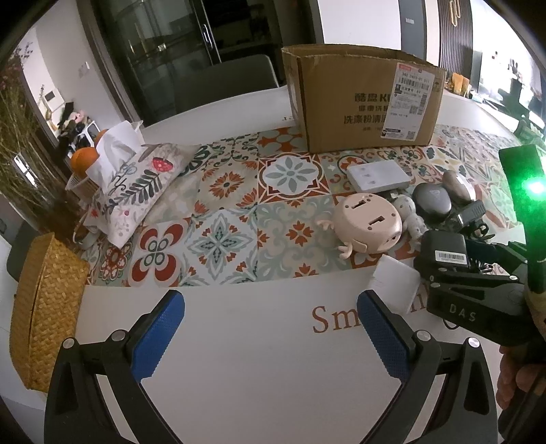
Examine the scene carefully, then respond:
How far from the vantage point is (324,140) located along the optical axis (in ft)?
0.903

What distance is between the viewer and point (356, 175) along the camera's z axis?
0.237 metres

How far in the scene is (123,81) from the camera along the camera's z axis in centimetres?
100.1

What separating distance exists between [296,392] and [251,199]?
0.739 feet

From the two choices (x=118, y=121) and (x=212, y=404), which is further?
(x=118, y=121)

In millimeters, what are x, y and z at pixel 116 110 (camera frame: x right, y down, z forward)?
(-1247, -982, 1137)

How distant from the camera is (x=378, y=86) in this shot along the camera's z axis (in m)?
0.199

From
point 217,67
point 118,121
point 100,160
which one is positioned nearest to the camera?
point 100,160

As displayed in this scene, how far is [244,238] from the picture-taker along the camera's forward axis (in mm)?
235

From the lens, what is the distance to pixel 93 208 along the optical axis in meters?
0.261

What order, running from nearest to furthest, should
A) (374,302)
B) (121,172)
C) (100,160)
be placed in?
(374,302) < (100,160) < (121,172)

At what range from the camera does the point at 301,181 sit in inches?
10.65

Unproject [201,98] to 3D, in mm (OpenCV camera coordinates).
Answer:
(-240, -463, 590)

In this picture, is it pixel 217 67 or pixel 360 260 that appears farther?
pixel 217 67

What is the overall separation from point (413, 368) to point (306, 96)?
0.275 metres

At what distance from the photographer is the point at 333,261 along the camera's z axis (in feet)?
0.654

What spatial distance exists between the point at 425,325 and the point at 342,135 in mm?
262

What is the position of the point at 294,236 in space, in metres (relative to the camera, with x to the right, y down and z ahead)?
(0.026, 0.004, 0.225)

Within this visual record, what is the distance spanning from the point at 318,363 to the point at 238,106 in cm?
57.2

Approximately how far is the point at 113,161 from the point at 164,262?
185mm

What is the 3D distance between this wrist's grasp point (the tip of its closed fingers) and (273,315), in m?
0.065

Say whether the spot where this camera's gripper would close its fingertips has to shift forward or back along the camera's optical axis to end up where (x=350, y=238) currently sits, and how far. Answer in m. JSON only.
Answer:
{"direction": "forward", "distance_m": 0.044}

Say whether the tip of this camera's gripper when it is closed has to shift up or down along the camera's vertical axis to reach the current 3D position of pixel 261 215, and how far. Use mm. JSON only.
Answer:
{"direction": "up", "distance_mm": 55}

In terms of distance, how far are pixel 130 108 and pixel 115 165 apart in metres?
1.572

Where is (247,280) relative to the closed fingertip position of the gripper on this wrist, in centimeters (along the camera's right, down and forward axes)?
(-2.3, 1.3, 7.5)

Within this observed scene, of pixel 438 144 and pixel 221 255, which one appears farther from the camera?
pixel 438 144

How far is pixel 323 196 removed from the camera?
0.818 ft
